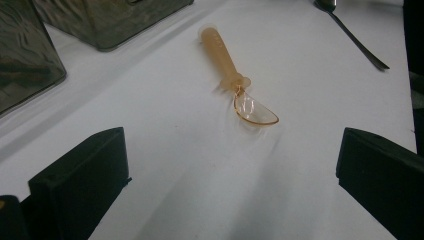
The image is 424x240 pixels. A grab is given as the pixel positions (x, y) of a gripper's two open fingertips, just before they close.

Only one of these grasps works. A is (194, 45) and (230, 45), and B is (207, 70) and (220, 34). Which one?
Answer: A

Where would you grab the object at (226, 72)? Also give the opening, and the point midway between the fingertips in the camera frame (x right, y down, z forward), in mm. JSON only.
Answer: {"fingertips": [[193, 68], [253, 66]], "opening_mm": 57, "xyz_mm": [11, -48, 200]}

